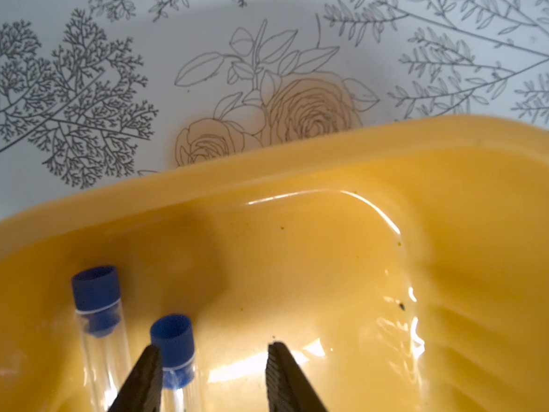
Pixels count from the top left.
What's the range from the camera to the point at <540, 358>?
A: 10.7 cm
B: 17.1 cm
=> A: 10.7 cm
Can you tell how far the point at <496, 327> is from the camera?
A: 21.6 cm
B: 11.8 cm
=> B: 11.8 cm
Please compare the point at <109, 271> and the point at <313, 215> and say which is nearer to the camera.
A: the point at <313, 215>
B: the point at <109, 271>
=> B: the point at <109, 271>
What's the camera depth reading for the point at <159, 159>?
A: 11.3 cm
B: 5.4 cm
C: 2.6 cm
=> A: 11.3 cm
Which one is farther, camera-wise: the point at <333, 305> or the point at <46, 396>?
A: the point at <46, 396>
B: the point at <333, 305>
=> B: the point at <333, 305>
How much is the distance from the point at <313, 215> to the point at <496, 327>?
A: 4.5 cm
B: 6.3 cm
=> B: 6.3 cm
